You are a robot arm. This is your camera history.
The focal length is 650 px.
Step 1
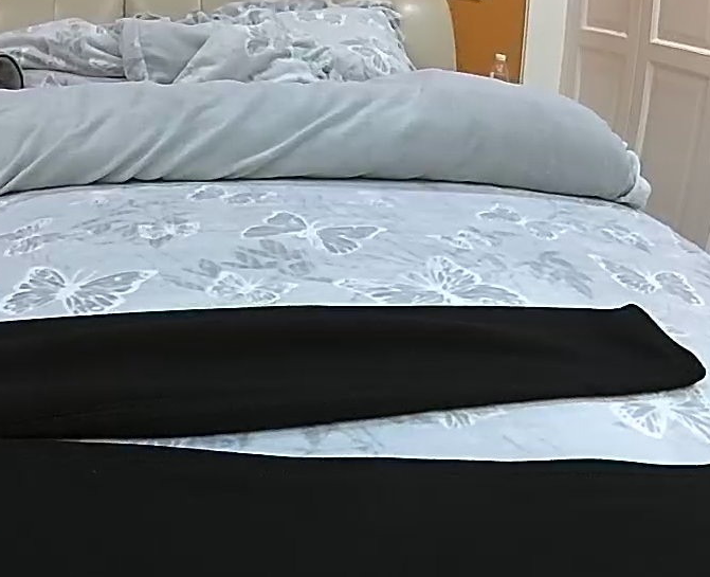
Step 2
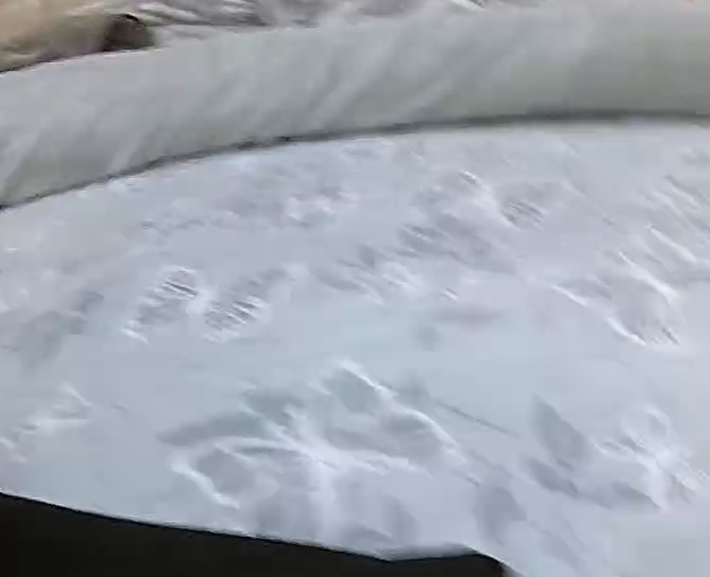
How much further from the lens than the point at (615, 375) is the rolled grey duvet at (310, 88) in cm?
46.1 centimetres.
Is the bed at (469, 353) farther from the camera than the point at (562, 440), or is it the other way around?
The bed at (469, 353).
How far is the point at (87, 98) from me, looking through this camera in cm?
86.6 centimetres.
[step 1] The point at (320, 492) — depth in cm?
29.8 centimetres.
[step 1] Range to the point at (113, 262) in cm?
60.2 centimetres.
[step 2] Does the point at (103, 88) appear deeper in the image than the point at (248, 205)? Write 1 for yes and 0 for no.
1
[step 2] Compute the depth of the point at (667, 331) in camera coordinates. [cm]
37.3 centimetres.
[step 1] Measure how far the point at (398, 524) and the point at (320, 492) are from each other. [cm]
4.1 centimetres.
